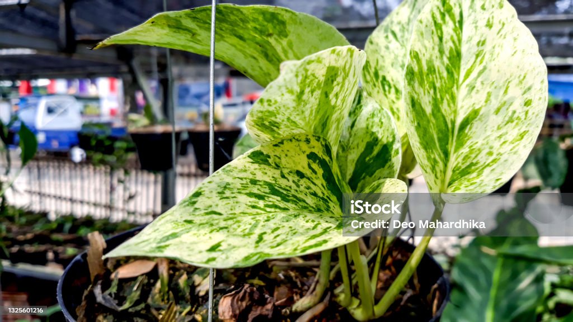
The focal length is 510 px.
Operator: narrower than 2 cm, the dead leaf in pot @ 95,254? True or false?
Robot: True.
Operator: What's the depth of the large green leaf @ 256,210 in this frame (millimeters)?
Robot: The depth is 185 mm.
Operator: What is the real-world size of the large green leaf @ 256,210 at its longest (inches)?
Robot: close to 4.2 in
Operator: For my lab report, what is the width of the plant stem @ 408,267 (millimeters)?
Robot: It measures about 5 mm.
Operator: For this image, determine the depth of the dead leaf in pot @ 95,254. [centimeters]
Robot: Around 25.8 cm.
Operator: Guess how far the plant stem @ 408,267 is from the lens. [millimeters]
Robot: Depth: 224 mm.
